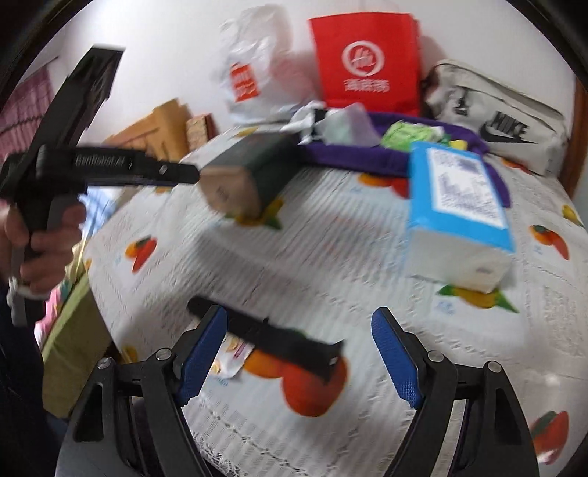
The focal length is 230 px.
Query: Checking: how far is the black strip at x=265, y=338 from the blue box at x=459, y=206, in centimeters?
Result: 17.8 cm
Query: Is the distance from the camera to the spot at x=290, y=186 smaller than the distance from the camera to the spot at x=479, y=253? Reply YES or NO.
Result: NO
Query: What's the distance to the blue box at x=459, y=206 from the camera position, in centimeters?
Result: 13.7 cm
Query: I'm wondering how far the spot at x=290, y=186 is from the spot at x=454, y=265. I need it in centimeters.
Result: 22.0 cm
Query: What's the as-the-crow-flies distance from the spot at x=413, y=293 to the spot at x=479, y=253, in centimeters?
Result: 6.2 cm
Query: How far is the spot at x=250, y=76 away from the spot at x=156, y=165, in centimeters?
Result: 43.4 cm
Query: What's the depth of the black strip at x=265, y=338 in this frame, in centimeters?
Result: 15.7 cm
